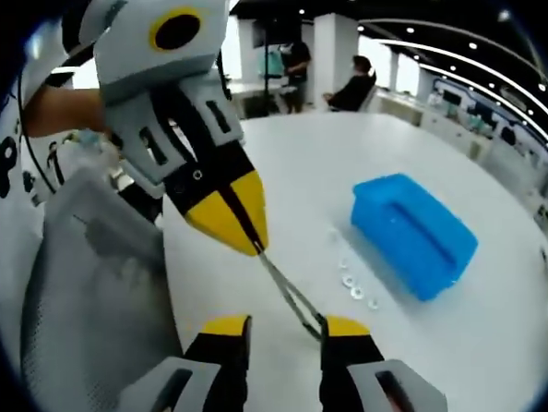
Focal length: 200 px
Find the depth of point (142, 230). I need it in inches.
8.9 in
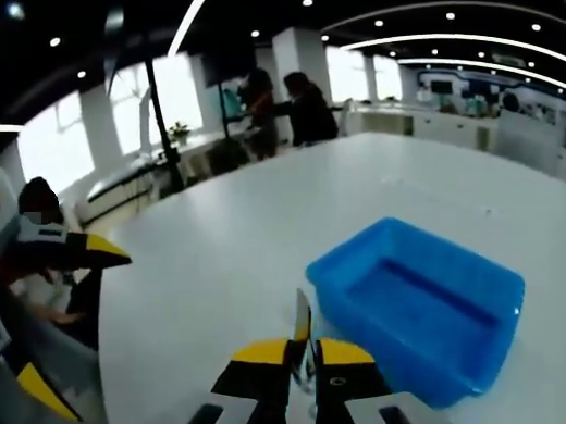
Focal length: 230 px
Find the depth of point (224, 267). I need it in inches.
11.6 in
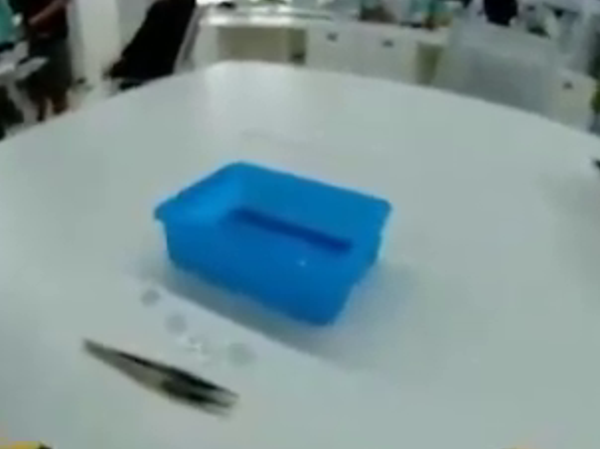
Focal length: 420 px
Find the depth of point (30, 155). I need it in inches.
23.2 in
